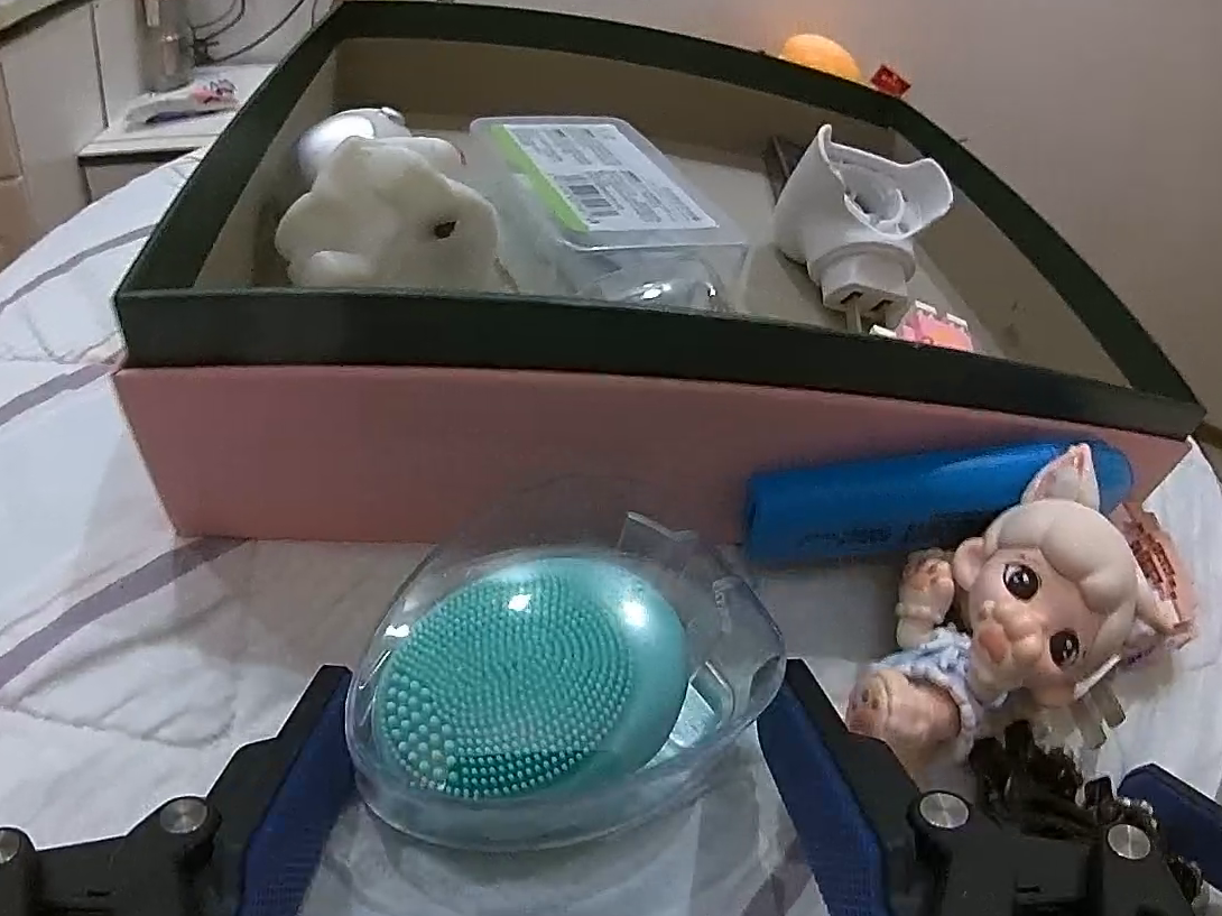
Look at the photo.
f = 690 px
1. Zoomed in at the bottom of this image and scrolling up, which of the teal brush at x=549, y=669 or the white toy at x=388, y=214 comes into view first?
the teal brush
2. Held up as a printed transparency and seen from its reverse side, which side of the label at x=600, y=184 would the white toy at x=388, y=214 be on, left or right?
right
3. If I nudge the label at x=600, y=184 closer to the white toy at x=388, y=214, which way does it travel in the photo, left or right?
left
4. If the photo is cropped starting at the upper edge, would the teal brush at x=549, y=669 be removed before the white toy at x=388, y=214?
no
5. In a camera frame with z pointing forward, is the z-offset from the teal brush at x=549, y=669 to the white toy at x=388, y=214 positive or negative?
positive
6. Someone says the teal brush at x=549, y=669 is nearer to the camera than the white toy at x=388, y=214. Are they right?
yes
